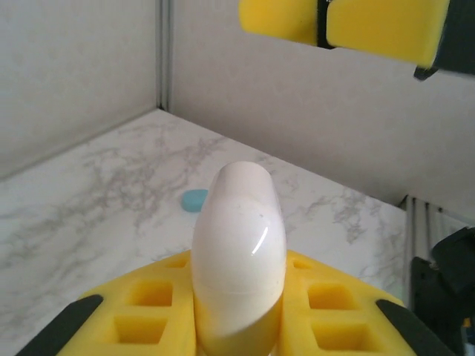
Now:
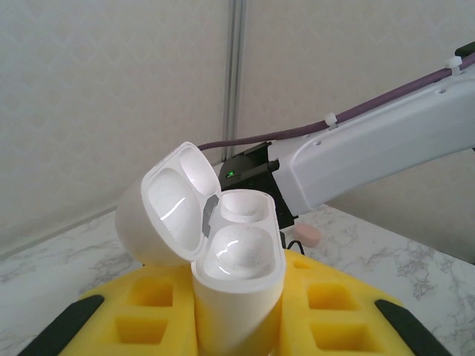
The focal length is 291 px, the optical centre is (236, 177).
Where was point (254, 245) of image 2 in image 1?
moved
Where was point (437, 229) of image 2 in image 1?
[369, 175]
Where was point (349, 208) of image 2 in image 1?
[290, 157]
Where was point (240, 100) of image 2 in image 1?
[174, 36]
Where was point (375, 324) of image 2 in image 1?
on the gripper
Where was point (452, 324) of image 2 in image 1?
[377, 263]
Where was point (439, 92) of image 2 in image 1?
hidden
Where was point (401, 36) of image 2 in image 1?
out of view
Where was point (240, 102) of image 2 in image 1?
[175, 39]
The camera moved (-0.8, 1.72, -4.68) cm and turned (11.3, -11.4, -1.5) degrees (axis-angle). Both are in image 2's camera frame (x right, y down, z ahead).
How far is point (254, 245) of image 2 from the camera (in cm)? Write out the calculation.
Match in image 1: it moved, so can't triangulate
Depth by eye: about 7.2 cm
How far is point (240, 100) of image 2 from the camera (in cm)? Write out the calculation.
Match in image 1: (174, 36)
Lens distortion: small
With the camera's turn undone = (174, 36) rotated by (-11.3, 11.4, 1.5) degrees = (238, 103)
Shift in y = 103 - 100 = 3 px, too small to triangulate
Depth by eye: about 91.0 cm
